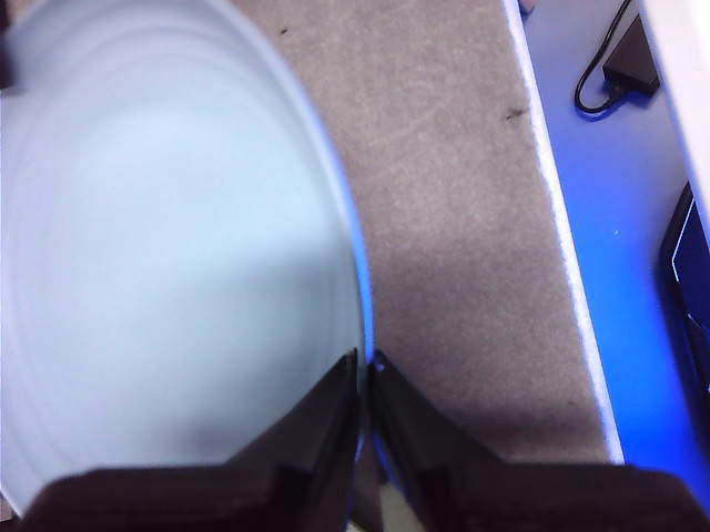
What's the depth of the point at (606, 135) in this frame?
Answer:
89.6 centimetres
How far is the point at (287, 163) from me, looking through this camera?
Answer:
15.4 centimetres
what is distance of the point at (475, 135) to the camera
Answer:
23.5 centimetres
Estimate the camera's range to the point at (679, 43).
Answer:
19.6 centimetres
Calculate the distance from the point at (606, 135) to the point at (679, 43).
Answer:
77.8 centimetres
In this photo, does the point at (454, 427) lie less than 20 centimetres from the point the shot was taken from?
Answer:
yep
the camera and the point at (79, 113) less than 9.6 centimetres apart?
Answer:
nope
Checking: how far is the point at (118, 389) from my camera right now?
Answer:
18.2 centimetres
